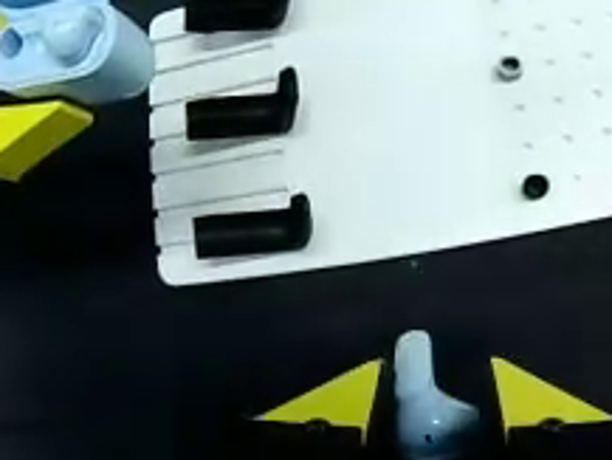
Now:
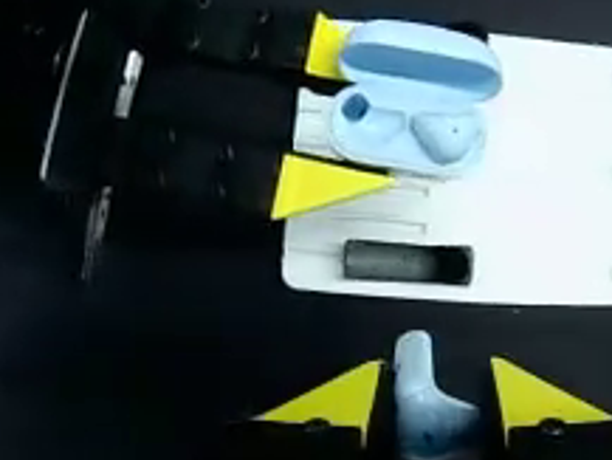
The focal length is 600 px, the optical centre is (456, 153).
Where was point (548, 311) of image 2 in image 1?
[453, 257]
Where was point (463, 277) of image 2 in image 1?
[307, 231]
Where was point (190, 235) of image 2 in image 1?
[83, 254]
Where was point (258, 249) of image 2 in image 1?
[141, 256]
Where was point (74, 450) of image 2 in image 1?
out of view
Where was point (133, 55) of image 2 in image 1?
out of view
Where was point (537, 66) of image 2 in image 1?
out of view
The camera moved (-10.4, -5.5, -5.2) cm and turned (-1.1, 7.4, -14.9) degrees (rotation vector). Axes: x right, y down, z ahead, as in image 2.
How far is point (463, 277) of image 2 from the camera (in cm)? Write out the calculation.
Match in image 1: (307, 231)
Lens distortion: small
Corrected for the turn = (307, 231) rotated by (1.1, -7.4, 14.9) degrees = (208, 170)
Shift in x = 208 − 463 = -255 px
Pixels from centre = 208 − 456 = -248 px
Depth = (focal length × move right − pixels from centre × move ahead) ÷ shift = (600 × (-10.4) − (-248) × (-5.2)) ÷ (-255) = (-6240 − 1289.6) ÷ (-255) = -7529.6 ÷ (-255) = 29.5 cm
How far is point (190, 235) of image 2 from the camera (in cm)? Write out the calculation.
Match in image 1: (83, 254)
Lens distortion: too large to triangulate
Estimated depth ≈ 31.1 cm
